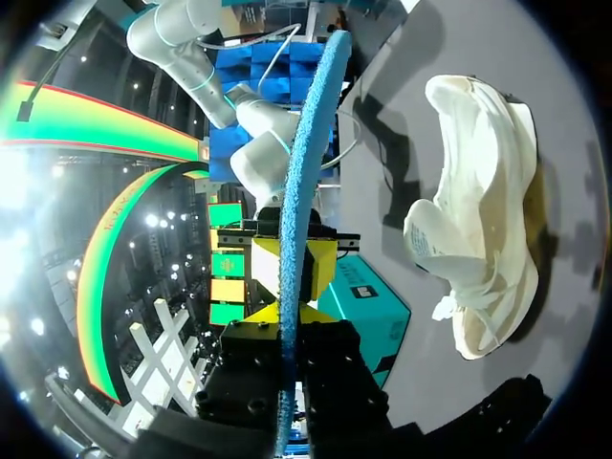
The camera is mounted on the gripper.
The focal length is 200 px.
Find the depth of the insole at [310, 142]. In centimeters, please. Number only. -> 5.8
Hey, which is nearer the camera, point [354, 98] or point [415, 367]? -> point [415, 367]
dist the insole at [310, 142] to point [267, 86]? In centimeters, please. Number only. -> 241.6
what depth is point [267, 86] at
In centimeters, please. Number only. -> 186.4
